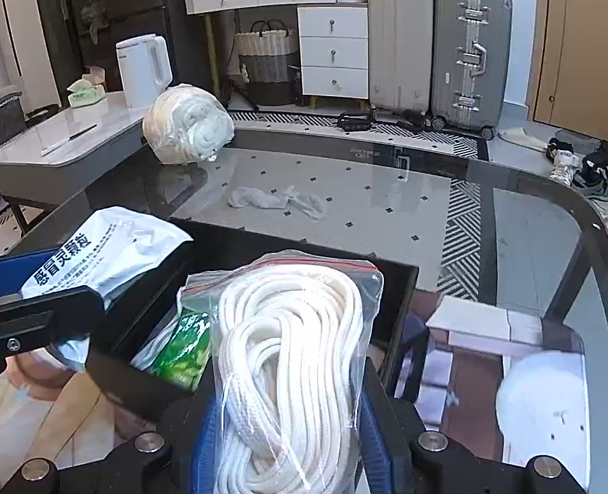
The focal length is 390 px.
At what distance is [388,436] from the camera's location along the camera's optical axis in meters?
0.08

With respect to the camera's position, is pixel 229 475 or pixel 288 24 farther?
pixel 288 24

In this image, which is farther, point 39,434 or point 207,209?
point 207,209

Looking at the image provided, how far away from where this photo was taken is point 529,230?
383 mm

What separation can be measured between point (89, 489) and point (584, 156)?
7.129ft

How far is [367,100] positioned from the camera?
1.86 metres

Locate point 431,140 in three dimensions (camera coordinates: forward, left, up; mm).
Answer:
(1666, -580, 488)

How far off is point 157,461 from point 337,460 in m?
0.04

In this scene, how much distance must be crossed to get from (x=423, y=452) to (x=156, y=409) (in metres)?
0.17

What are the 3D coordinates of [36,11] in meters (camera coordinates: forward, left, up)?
(2.044, 1.994, 1.855)

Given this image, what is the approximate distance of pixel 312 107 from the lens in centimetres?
202.6

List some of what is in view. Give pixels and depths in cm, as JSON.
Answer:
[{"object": "black box", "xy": [144, 381], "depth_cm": 17.3}, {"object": "white packet", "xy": [109, 256], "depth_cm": 16.0}]

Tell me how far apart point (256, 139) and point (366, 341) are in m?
0.52

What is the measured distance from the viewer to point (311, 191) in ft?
1.49

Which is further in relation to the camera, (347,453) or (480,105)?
(480,105)

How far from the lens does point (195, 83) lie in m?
2.15

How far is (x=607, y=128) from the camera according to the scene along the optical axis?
5.704ft

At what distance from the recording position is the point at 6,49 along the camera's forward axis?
2304 mm
